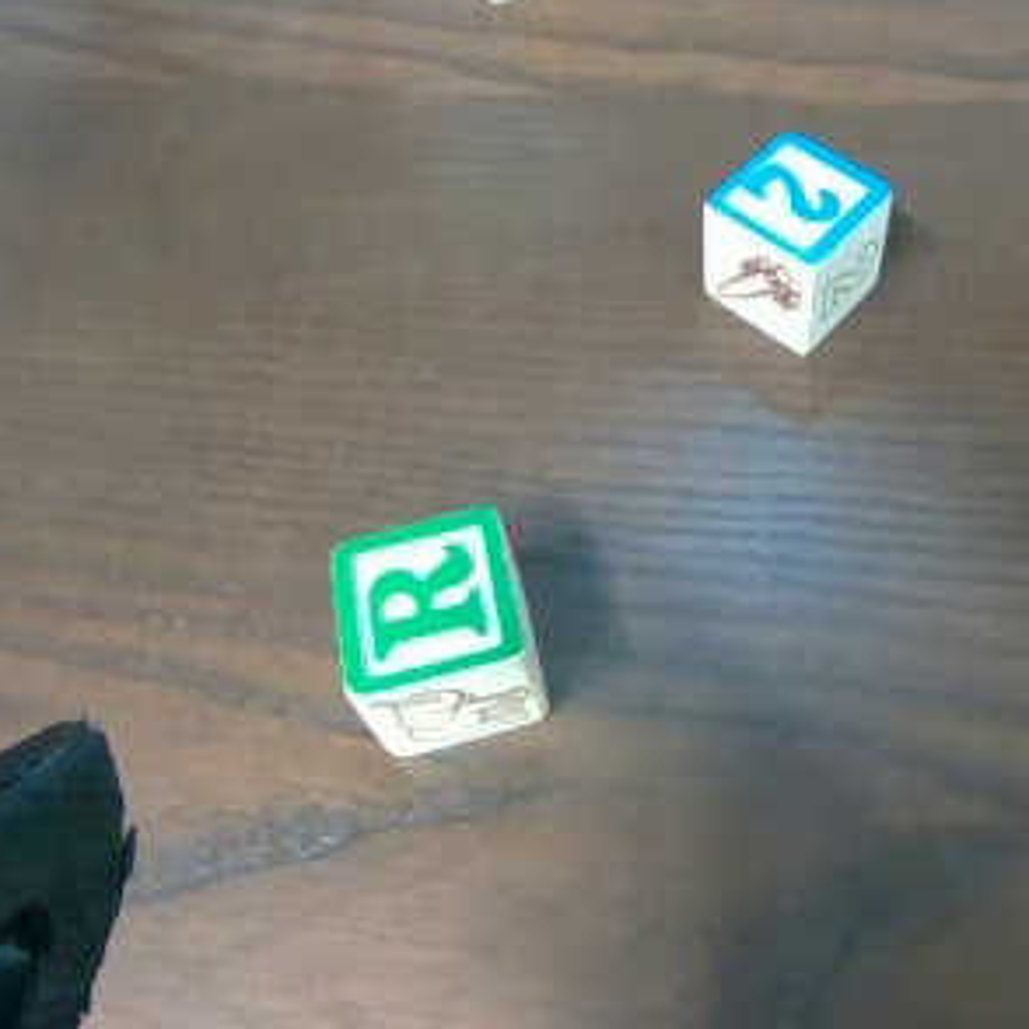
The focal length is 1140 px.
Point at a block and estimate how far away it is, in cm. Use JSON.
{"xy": [435, 628], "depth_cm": 18.7}
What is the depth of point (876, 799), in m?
0.20
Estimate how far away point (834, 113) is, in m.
0.30
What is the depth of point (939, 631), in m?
0.21
